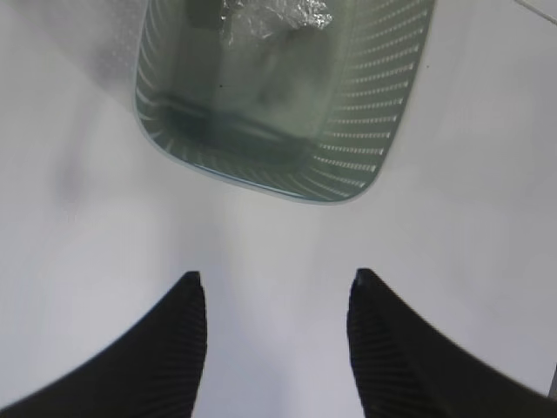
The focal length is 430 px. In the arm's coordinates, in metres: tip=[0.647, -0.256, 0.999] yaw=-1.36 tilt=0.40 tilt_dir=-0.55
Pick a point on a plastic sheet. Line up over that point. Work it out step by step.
Plastic sheet: at (271, 16)
Where the gripper would land: (193, 188)
Offset right in the image ~ 0.053 m
Offset up in the image ~ 0.120 m
Image right, in the arm's axes = (cos(yaw), sin(yaw)) = (cos(-1.36), sin(-1.36)) = (0.209, -0.978)
Image up, in the arm's axes = (-sin(yaw), cos(yaw)) = (0.978, 0.209)
Move = offset right * image right + offset up * image up = 0.053 * (0.209, -0.978) + 0.120 * (0.978, 0.209) = (0.128, -0.027) m
New position = tip + move = (0.647, -0.256) + (0.128, -0.027) = (0.775, -0.283) m
Distance to move = sqrt(0.128**2 + (-0.027)**2) = 0.131 m
Already lined up (within 0.02 m)? 0.131 >= 0.02, so no
